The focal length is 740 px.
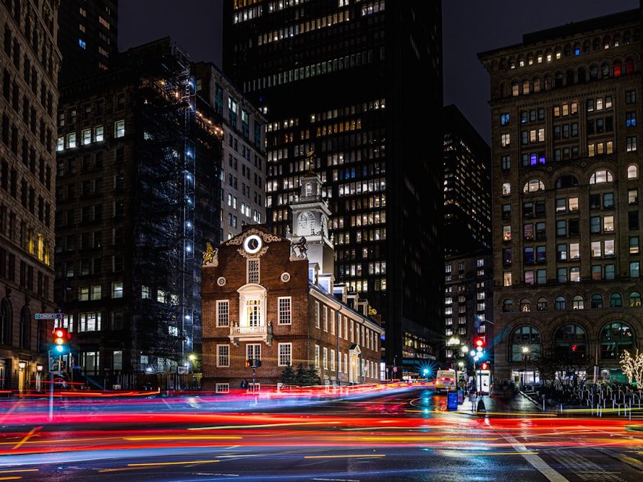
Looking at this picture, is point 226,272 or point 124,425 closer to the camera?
point 124,425

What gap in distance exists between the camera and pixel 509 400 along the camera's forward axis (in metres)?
60.0

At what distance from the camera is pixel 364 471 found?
625 inches

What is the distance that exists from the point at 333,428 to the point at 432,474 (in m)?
14.3

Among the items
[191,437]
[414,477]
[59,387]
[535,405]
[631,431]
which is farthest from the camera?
[59,387]

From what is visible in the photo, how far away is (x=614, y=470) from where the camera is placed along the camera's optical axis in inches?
648

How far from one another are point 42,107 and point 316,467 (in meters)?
58.3

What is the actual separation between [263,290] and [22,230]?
77.9 feet

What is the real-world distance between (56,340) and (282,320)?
41887 millimetres

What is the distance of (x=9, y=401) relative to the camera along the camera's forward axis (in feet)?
139

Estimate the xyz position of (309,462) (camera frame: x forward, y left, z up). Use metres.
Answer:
(17.47, 0.27, -5.21)

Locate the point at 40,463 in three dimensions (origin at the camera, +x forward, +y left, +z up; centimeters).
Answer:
(1673, 633, -503)

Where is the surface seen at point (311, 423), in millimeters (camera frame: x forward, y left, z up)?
(33030, 451, -8112)

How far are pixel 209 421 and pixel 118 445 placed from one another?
41.0 ft

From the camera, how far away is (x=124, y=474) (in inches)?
599

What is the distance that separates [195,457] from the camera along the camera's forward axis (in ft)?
59.5

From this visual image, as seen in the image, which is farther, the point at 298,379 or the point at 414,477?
the point at 298,379

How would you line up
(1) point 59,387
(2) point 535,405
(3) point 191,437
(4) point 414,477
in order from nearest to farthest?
(4) point 414,477 < (3) point 191,437 < (2) point 535,405 < (1) point 59,387

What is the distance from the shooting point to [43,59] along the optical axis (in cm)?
6719

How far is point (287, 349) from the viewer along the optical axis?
241 ft

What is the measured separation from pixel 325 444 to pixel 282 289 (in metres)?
52.0

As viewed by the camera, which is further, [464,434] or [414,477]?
[464,434]

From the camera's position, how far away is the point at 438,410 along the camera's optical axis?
44705 mm
